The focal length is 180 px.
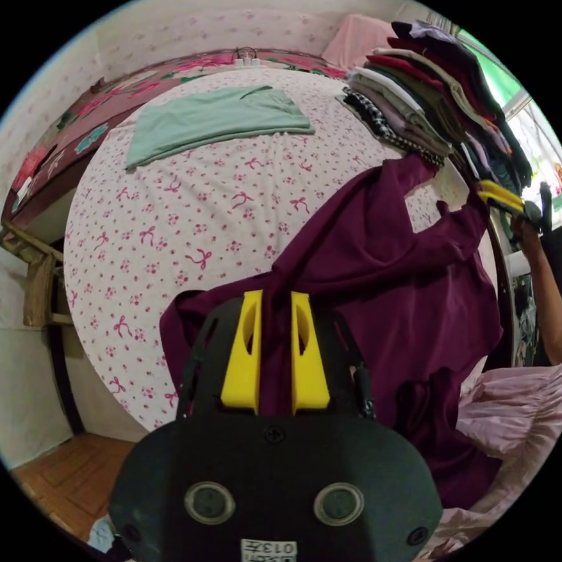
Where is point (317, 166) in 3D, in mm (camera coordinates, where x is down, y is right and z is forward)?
(-189, 60, 263)

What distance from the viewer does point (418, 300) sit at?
0.23 m

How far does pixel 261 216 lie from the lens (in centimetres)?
22.1

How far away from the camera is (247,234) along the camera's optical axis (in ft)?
0.70

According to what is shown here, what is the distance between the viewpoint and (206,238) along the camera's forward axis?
203 millimetres

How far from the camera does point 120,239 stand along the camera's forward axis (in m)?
0.18

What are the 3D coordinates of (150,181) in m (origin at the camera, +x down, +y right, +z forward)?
(-0.156, -0.196, 0.210)

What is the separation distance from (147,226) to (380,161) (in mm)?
444

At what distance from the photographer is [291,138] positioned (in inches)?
10.76

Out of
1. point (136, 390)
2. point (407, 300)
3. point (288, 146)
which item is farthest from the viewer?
point (288, 146)

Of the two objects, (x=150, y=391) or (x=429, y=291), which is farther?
(x=429, y=291)

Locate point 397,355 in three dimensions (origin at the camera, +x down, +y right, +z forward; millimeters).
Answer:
(97, 159, 201)

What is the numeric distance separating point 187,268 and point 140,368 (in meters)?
0.13

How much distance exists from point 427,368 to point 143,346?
38.0 cm

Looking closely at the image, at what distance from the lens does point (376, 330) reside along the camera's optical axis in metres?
0.21

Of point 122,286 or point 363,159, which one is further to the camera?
point 363,159

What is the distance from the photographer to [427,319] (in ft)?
0.72

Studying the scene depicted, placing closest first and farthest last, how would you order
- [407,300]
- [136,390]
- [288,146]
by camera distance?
[136,390] → [407,300] → [288,146]

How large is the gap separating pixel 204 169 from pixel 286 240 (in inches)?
6.60

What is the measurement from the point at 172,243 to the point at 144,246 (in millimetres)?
41

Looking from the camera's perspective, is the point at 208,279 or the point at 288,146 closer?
the point at 208,279

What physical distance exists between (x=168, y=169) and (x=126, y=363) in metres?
0.28

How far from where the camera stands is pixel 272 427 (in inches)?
1.76
